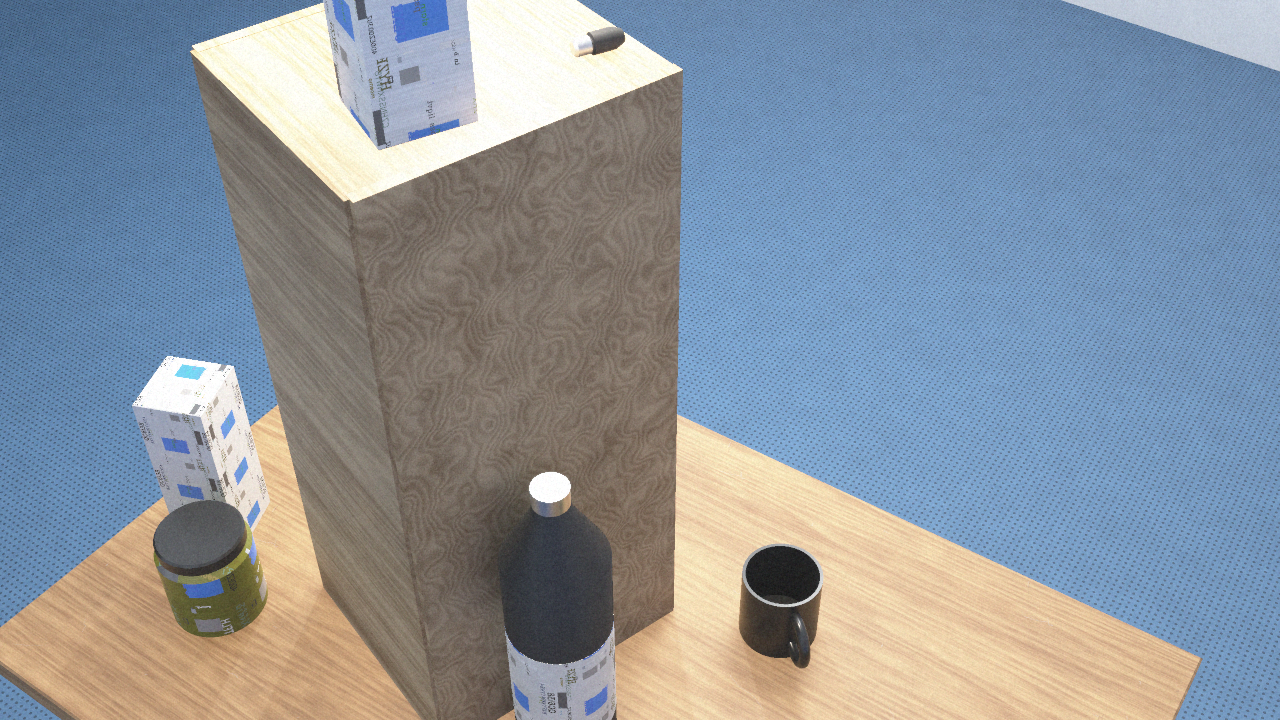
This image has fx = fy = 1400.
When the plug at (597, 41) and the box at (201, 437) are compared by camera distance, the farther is the box.
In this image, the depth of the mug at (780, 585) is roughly 132.4 cm.
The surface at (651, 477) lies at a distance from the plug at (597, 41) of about 39.5 cm.
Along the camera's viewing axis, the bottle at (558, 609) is 104.9 cm out.
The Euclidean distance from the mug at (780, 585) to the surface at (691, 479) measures 17.4 cm.
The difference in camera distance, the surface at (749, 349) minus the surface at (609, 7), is -94.9 cm.
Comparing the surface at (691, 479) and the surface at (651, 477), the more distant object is the surface at (691, 479).
